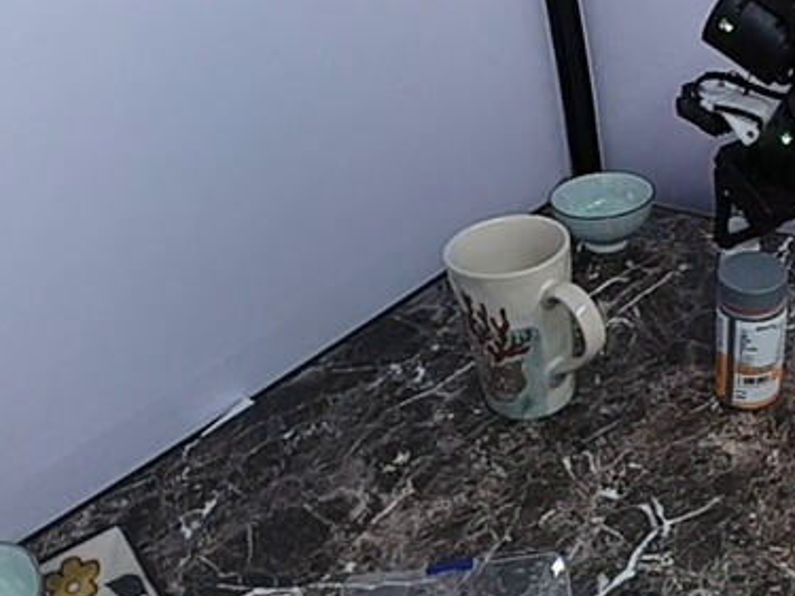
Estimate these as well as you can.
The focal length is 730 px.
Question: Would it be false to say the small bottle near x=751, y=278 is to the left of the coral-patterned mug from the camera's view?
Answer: yes

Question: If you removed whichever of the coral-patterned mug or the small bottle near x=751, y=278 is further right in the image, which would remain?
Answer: the coral-patterned mug

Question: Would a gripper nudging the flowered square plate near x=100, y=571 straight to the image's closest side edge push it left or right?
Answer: left

